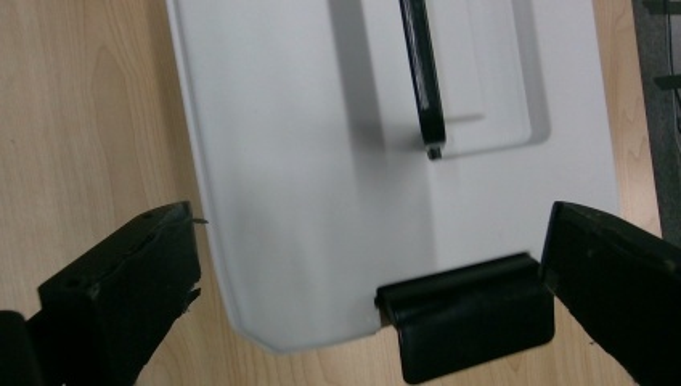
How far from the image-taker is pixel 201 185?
122mm

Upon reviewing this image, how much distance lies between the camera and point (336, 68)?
130 millimetres

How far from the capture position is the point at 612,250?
0.222 ft

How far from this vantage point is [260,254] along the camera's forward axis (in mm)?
125

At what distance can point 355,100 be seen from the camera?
13.1 cm

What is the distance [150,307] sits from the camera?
0.07m

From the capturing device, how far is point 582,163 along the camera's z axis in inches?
6.05

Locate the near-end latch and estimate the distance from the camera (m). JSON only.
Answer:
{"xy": [466, 320], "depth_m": 0.130}

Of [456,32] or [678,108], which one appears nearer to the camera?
[456,32]

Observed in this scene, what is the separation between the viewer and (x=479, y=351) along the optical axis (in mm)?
131

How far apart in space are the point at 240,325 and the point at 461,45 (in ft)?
0.47

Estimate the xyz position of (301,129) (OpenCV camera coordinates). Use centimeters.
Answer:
(-1.4, -2.3, 12.7)

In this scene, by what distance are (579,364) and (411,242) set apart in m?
0.31

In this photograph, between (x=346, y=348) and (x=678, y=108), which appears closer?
(x=346, y=348)

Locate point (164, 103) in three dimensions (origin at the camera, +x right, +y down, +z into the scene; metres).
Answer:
(-0.126, -0.064, 0.249)

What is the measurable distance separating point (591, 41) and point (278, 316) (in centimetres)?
18.0

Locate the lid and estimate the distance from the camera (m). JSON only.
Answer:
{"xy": [297, 161], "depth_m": 0.127}

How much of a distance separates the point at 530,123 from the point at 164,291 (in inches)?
6.05
